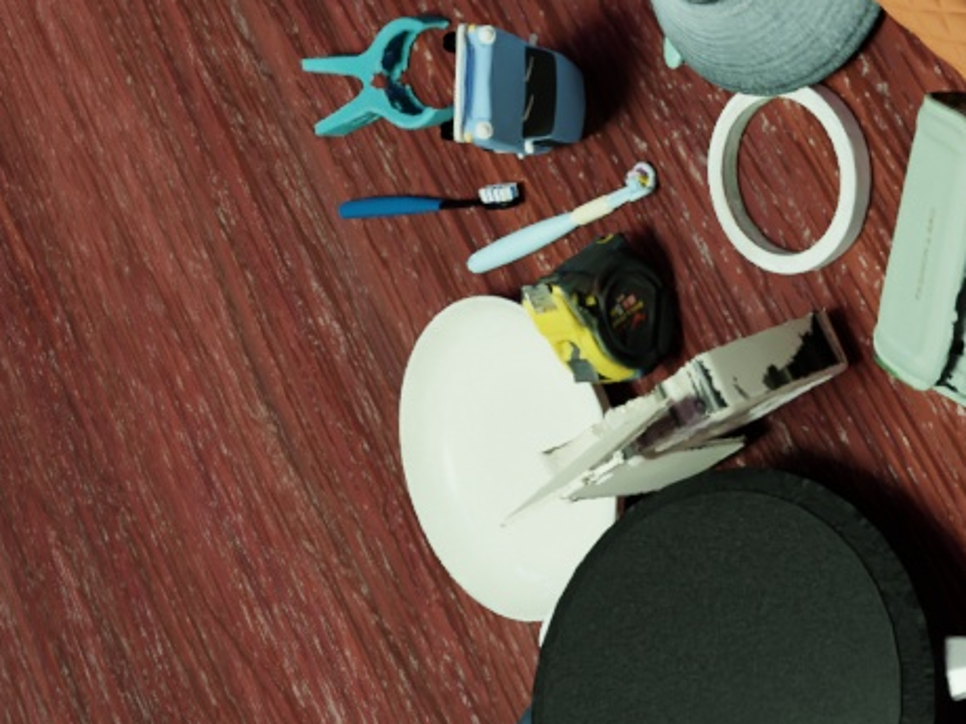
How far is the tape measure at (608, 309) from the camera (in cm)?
98.1
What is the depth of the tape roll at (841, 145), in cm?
91.7
